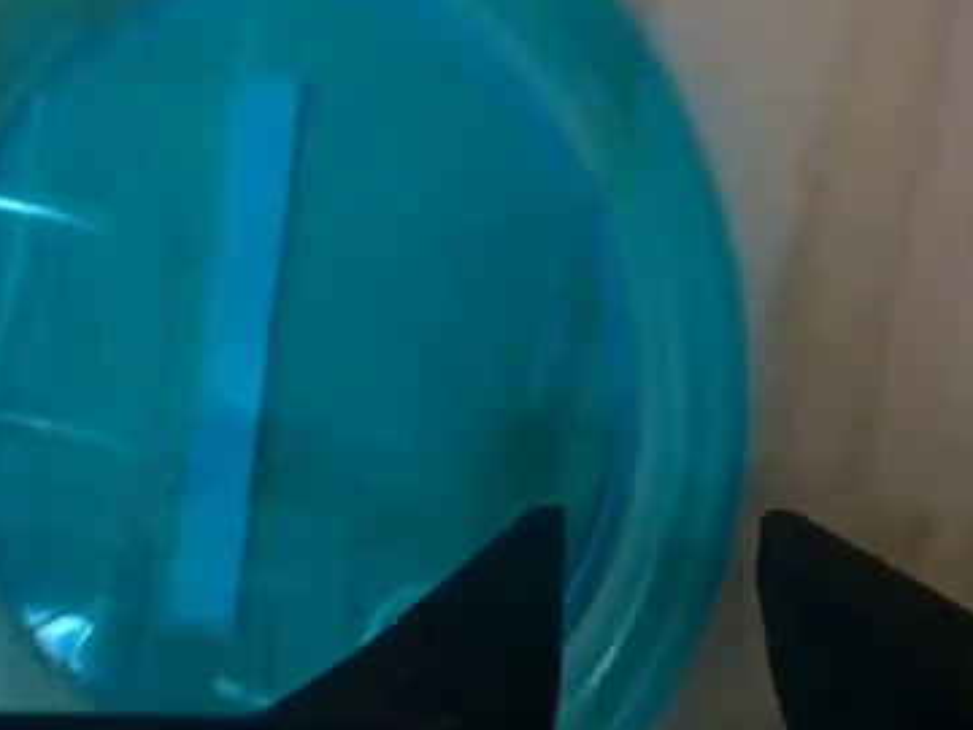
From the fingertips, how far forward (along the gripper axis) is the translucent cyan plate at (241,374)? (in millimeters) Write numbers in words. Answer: seventeen millimetres
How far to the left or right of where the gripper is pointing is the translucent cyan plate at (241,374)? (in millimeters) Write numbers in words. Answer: fifty-nine millimetres left
